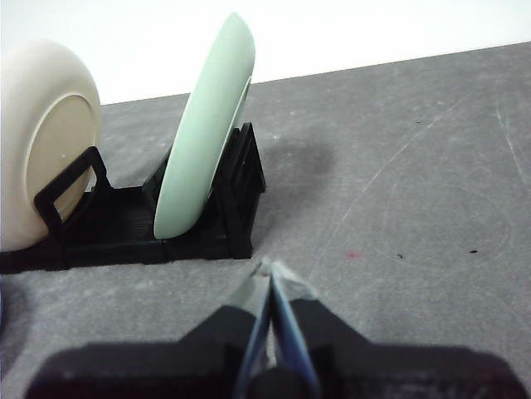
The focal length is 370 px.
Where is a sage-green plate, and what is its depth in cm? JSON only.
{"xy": [216, 100], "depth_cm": 23.9}
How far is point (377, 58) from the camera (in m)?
0.713
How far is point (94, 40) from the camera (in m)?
0.767
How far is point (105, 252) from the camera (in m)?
0.345
